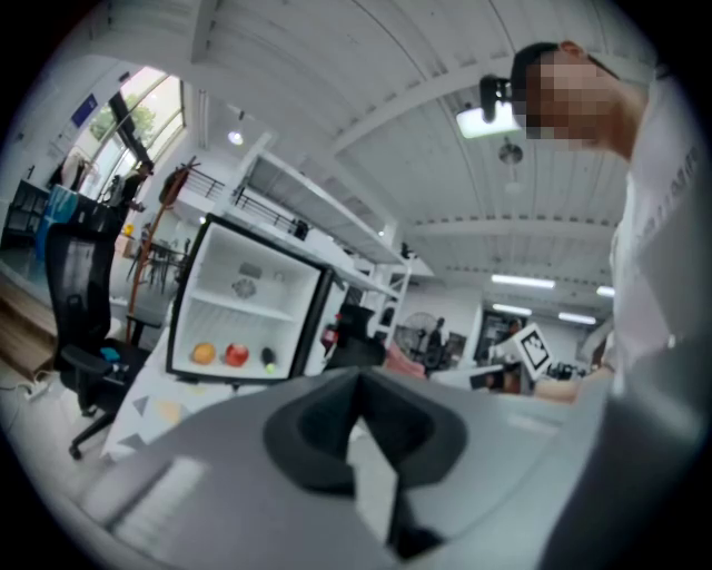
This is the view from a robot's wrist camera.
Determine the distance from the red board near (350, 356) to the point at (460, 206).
not visible
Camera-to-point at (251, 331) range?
approximately 2.1 feet
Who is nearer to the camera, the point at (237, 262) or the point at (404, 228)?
the point at (237, 262)
